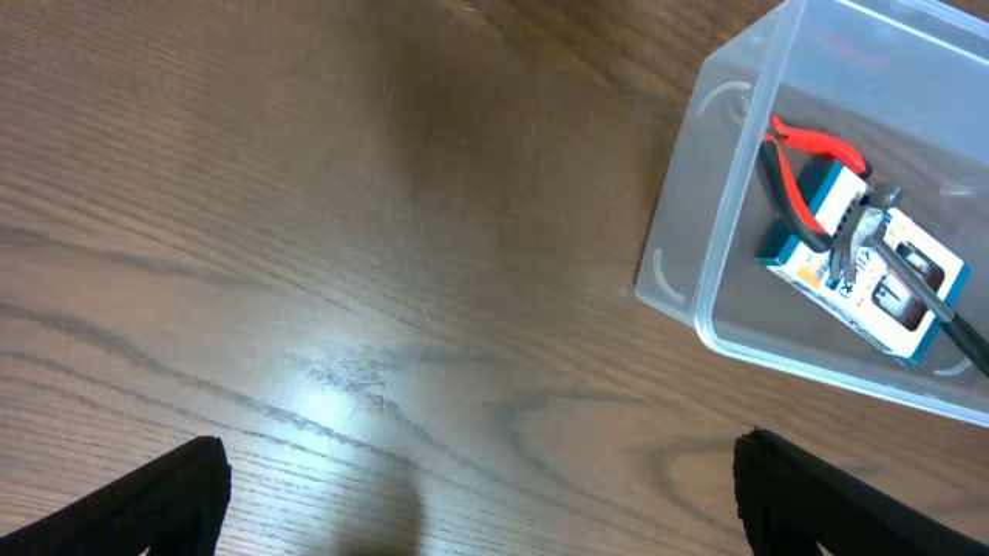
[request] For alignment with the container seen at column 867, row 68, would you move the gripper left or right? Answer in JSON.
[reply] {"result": "right"}
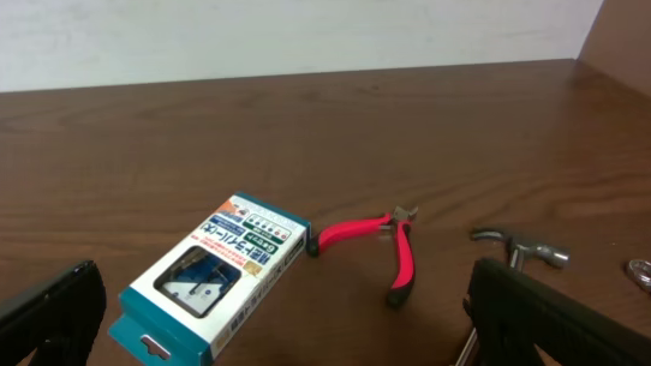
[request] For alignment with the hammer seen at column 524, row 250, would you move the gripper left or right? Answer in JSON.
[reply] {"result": "right"}
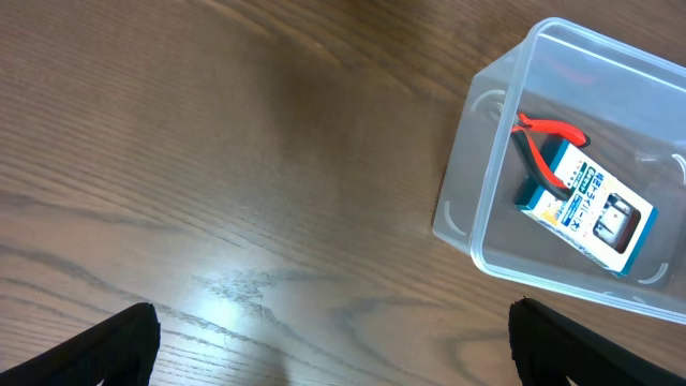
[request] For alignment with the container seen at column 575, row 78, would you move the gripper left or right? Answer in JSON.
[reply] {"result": "right"}
